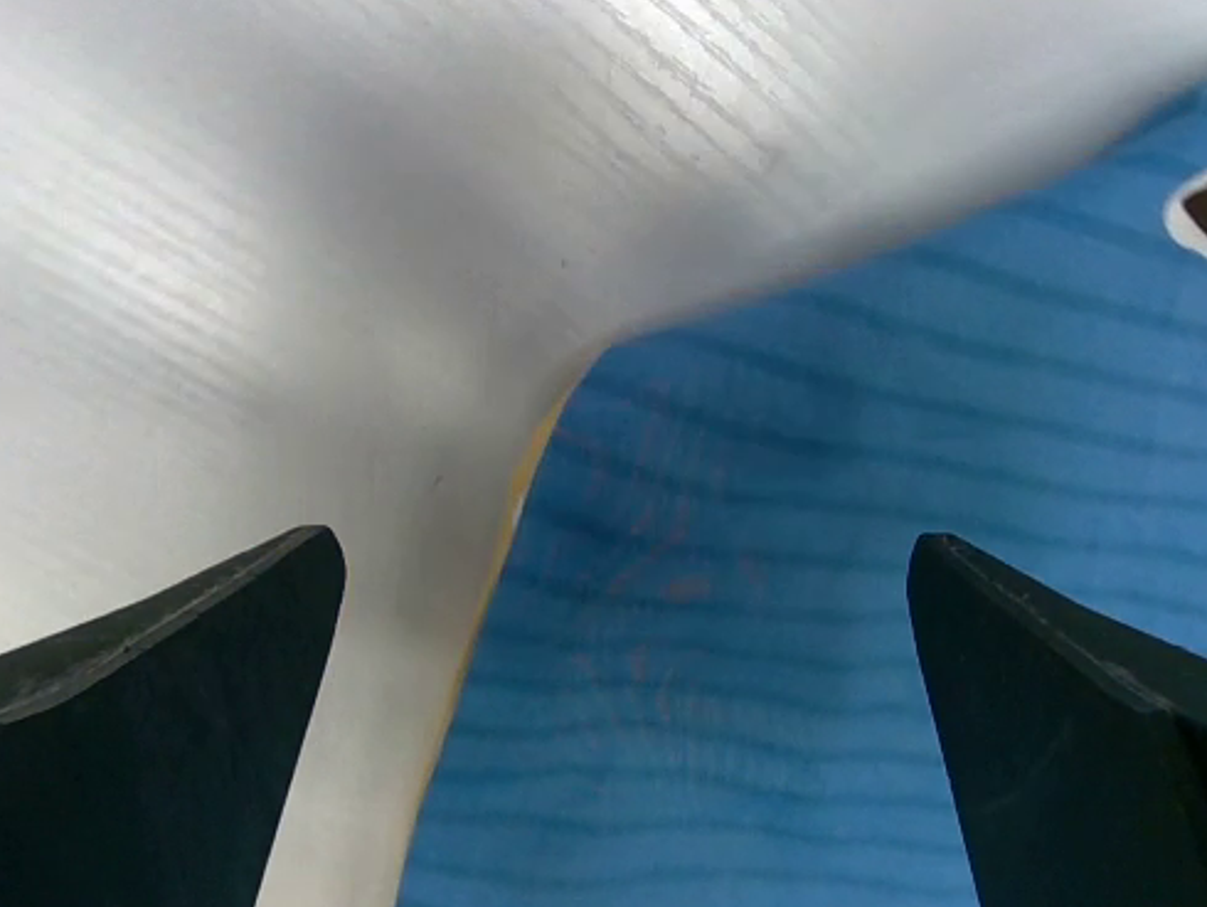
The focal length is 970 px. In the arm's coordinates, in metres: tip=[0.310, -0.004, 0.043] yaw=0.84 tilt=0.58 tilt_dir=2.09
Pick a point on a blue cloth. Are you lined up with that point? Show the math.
Blue cloth: at (688, 819)
Going straight down, the gripper lands at: (603, 497)
Error right in the image ≈ 0.017 m
Error up in the image ≈ -0.072 m
Image right, in the arm's axes = (cos(yaw), sin(yaw)) = (cos(0.84), sin(0.84)) = (0.667, 0.745)
Image up, in the arm's axes = (-sin(yaw), cos(yaw)) = (-0.745, 0.667)
Move = error right × image right + error up × image up = 0.017 × (0.667, 0.745) + (-0.072) × (-0.745, 0.667) = (0.065, -0.035) m
Goal = tip + move = (0.310, -0.004) + (0.065, -0.035) = (0.375, -0.039) m
Length of the move = √(0.065² + (-0.035)²) = 0.074 m
Lined up (within 0.02 m)? 0.074 ≥ 0.02, so no
